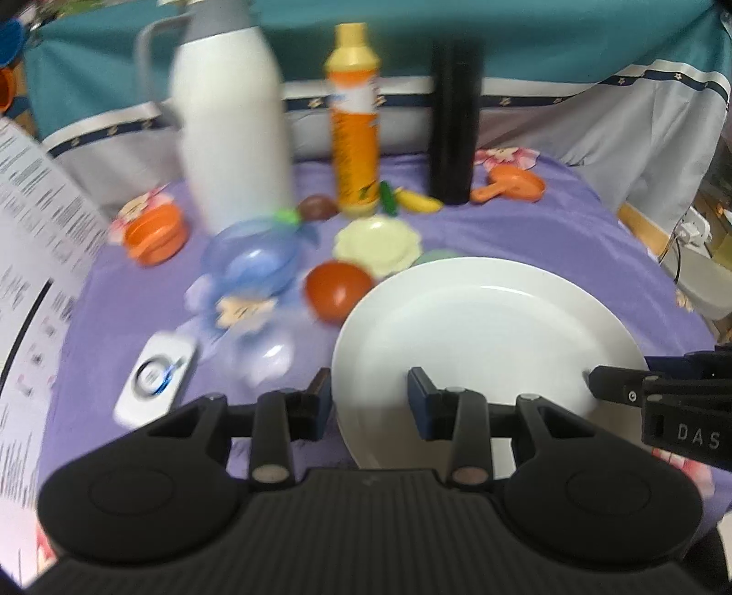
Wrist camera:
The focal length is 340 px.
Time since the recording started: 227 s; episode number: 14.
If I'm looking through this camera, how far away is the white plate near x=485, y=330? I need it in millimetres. 190mm.
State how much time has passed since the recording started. 227 s have passed since the recording started.
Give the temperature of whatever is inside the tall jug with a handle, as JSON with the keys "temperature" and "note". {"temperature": null, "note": "The photo can't show how hot or cold the contents are."}
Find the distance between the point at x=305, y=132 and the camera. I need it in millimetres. 457mm.
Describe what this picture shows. A black gripper is at a white plate over a purple-covered table set with a jug, a bottle, a black cylinder, bowls and small colourful toy-like kitchen items.
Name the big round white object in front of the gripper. A white plate
